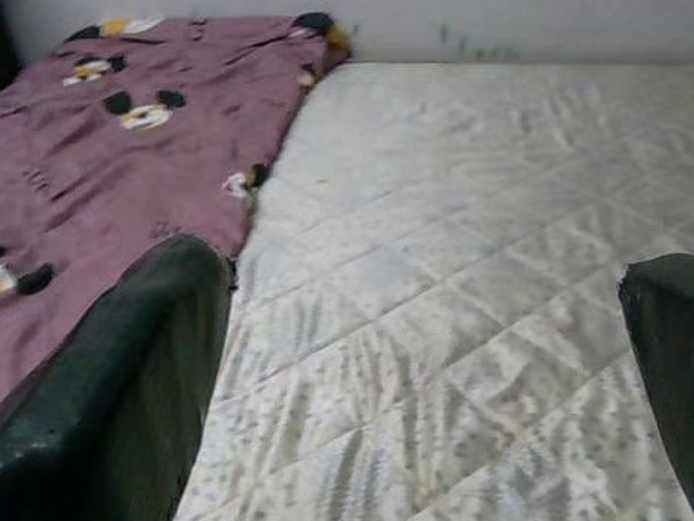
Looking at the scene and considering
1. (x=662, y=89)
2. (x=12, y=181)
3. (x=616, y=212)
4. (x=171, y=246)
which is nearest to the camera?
(x=171, y=246)

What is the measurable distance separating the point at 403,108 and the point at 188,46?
0.46 meters

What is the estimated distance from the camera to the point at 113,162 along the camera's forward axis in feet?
2.94

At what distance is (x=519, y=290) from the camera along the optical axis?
0.64m

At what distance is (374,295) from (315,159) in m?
0.33

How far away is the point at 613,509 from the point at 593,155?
1.853ft

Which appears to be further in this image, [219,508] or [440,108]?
[440,108]

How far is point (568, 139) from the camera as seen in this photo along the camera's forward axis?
902 millimetres

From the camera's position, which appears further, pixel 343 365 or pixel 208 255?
pixel 343 365

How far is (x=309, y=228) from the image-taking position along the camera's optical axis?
0.76m

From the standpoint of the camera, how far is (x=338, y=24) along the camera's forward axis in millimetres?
1208

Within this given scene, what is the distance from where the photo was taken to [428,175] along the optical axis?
843 mm

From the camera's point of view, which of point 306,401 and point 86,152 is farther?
point 86,152

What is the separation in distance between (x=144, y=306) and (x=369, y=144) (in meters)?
0.88

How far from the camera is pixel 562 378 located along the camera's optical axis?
0.54 meters

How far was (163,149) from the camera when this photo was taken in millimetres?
919

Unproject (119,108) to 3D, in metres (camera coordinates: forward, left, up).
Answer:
(1.029, 0.381, 0.257)

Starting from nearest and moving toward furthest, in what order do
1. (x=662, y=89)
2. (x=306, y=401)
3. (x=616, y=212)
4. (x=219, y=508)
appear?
(x=219, y=508), (x=306, y=401), (x=616, y=212), (x=662, y=89)

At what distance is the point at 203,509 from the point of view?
0.47 metres

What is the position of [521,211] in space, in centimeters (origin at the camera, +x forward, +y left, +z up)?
(75.8, -22.3, 6.3)

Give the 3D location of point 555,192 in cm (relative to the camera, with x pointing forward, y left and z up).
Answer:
(78.7, -27.8, 9.2)

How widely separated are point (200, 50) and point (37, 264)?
612mm

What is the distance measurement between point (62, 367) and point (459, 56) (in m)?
1.24
